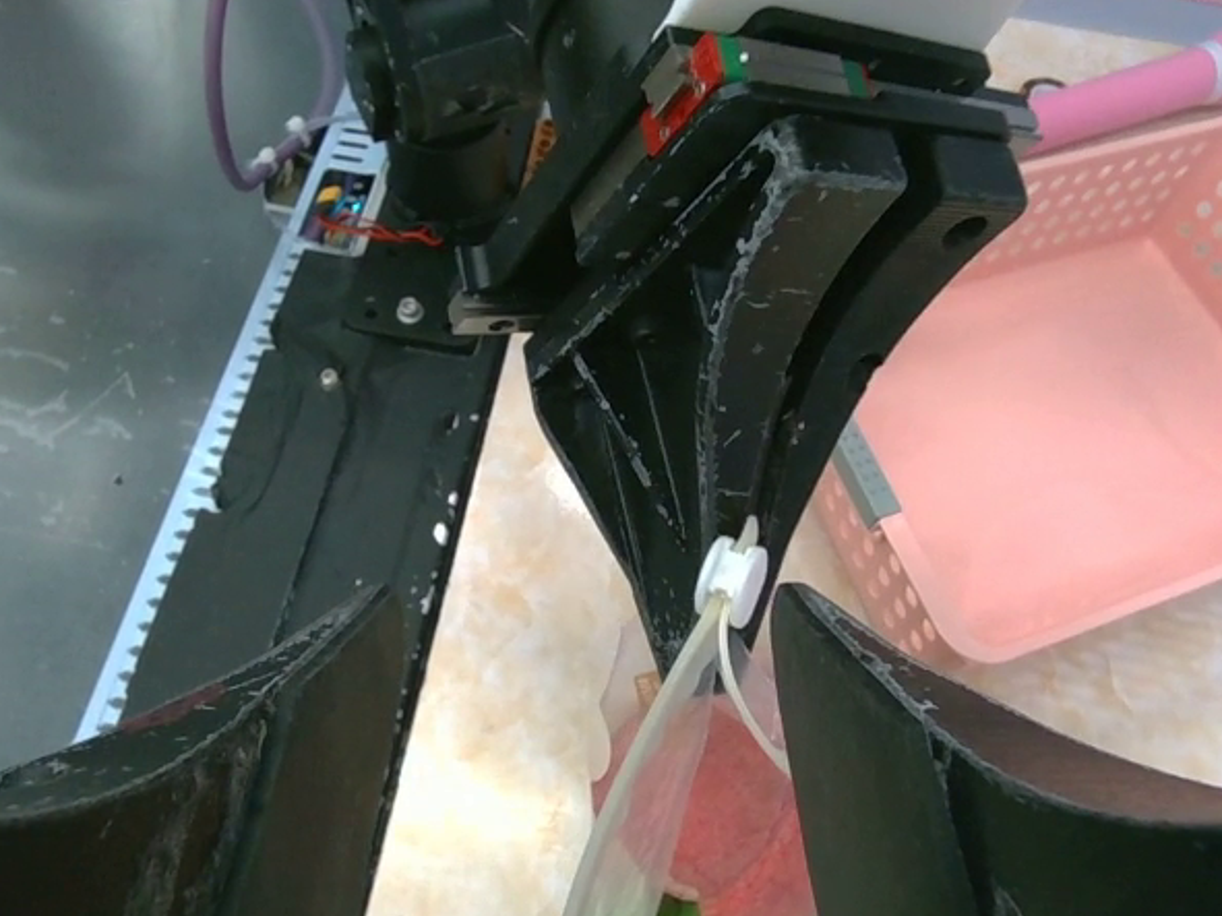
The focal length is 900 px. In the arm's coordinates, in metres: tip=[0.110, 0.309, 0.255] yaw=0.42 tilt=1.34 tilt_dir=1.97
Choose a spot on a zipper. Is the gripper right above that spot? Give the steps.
Zipper: at (732, 575)
Where the gripper would land: (539, 801)
Gap right in the image ≈ 0.028 m
Gap up in the image ≈ 0.011 m
Image right, in the arm's axes = (cos(yaw), sin(yaw)) = (cos(0.42), sin(0.42)) = (0.913, 0.408)
Image up, in the arm's axes = (-sin(yaw), cos(yaw)) = (-0.408, 0.913)
Move = gap right × image right + gap up × image up = 0.028 × (0.913, 0.408) + 0.011 × (-0.408, 0.913) = (0.021, 0.021) m
Target = tip + move = (0.110, 0.309) + (0.021, 0.021) = (0.131, 0.330) m
Length of the move = √(0.021² + 0.021²) = 0.030 m
Lined up (within 0.02 m)? 0.030 ≥ 0.02, so no
